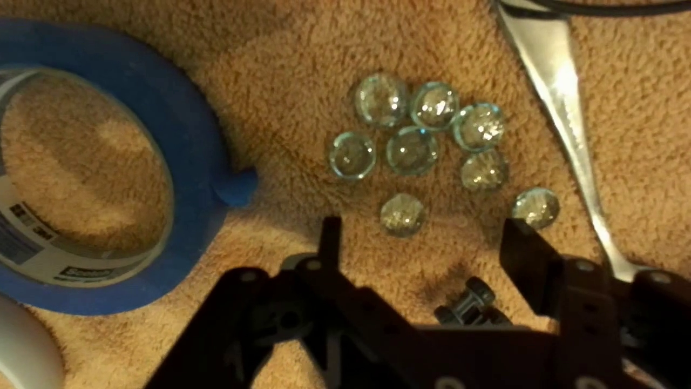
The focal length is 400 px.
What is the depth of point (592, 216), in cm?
16.5
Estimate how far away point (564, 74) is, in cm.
14.3
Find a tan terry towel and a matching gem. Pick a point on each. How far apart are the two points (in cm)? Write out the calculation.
Tan terry towel: at (281, 108), depth ≈ 14.9 cm
Matching gem: at (535, 207), depth ≈ 16.4 cm
Difference in the image plane ≈ 11.0 cm
Depth difference = 16.4 - 14.9 = 1.5 cm
Total distance = √(difference in the image plane² + depth difference²) = √(11.0² + 1.5²) = 11.1 cm
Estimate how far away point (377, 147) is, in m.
0.156
